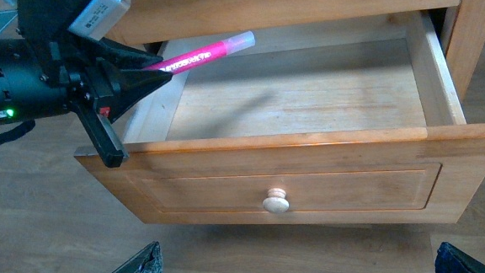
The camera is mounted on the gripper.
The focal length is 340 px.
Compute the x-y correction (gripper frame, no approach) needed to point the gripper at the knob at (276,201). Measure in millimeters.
Right by 2 millimeters, then down by 109 millimeters.
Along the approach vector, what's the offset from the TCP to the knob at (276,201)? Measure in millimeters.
~183 millimeters.
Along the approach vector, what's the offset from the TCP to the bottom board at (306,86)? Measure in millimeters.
~390 millimeters.
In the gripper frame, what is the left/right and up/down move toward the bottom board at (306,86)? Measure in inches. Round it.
Right by 2 inches, then down by 2 inches.
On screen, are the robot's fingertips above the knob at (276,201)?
No.
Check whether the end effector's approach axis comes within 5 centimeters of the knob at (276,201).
No.
